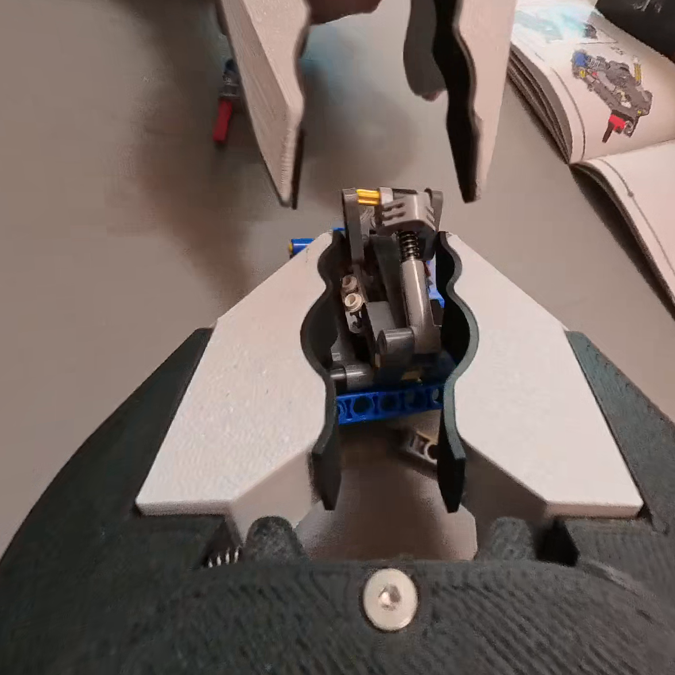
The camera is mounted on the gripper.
**What is the distance between the camera and pixel column 634, row 196?**
203mm

**Which is closer: pixel column 518, row 403, pixel column 149, row 26?**
pixel column 518, row 403

**what is distance of pixel column 45, row 311 to the camera**
167mm

**Range to pixel column 132, row 475?**
73mm

**Pick the farther one: pixel column 670, row 84 or pixel column 137, row 219.**
pixel column 670, row 84

